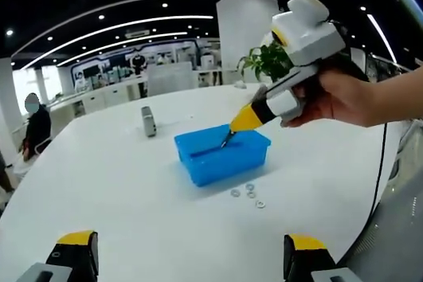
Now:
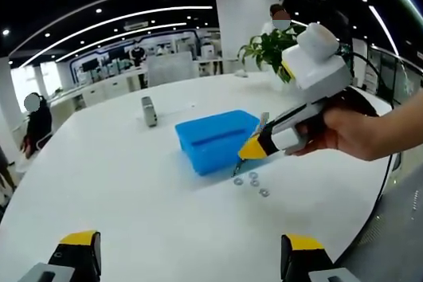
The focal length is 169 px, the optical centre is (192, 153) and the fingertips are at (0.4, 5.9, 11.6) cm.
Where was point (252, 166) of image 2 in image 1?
[249, 177]
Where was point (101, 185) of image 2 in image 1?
[99, 191]
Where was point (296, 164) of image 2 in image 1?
[293, 176]
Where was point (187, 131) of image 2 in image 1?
[186, 143]
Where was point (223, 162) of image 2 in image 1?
[220, 174]
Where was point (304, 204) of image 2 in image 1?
[301, 217]
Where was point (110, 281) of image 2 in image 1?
out of view
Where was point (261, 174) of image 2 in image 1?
[257, 185]
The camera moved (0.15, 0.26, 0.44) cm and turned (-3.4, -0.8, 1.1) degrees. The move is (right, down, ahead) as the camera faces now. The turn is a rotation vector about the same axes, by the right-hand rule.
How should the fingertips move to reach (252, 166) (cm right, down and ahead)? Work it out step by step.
Match in image 1: (249, 177)
Lens distortion: small
Without the rotation = (249, 177) rotated by (3.4, 0.8, -1.1) degrees = (252, 166)
Parallax in x = 252 - 252 = 0 px, too small to triangulate
Estimated depth ≈ 29.5 cm
Right of the camera ≈ 11.0 cm
Down from the camera ≈ 2.3 cm
Offset = (right, down, depth) - fingertips = (11.0, 2.3, 29.5) - (0.4, 5.9, 11.6) = (10.6, -3.6, 17.9) cm
Is that point where the fingertips would close? no
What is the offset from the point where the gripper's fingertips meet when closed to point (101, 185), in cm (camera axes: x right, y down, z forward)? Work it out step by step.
Match in image 1: (99, 191)
Lens distortion: too large to triangulate
Estimated depth ≈ 29.9 cm
Right of the camera ≈ -18.3 cm
Down from the camera ≈ 6.4 cm
Offset = (right, down, depth) - fingertips = (-18.3, 6.4, 29.9) - (0.4, 5.9, 11.6) = (-18.7, 0.5, 18.3) cm
Is that point where the fingertips would close? no
